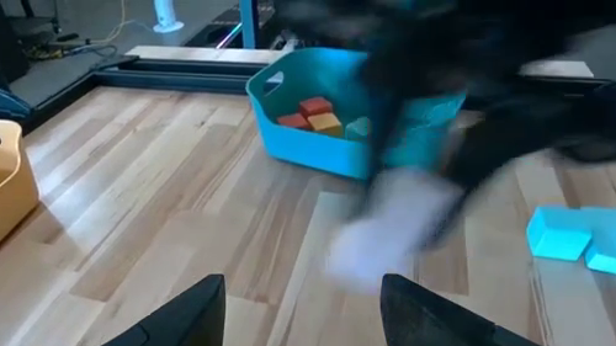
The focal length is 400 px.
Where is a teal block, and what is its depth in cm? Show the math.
Position in the image: (557, 229)
Edge pixels: (556, 257), (562, 207)
Apparent size = sqrt((562 - 556)^2 + (257 - 207)^2) = 50 px
Real size: about 4.0 cm
Distance = focal length * real size / apparent size = 400 * 4.0 / 50 = 32.0 cm
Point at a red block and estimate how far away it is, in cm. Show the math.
Position in the image: (316, 105)
Edge pixels: (299, 108), (331, 103)
Apparent size = sqrt((331 - 299)^2 + (108 - 103)^2) = 32 px
Real size: about 3.7 cm
Distance = focal length * real size / apparent size = 400 * 3.7 / 32 = 46.2 cm
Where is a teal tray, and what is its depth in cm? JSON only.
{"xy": [316, 68], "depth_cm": 49.2}
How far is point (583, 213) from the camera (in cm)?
32.5
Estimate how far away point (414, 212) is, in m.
0.206
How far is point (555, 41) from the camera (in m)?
0.162
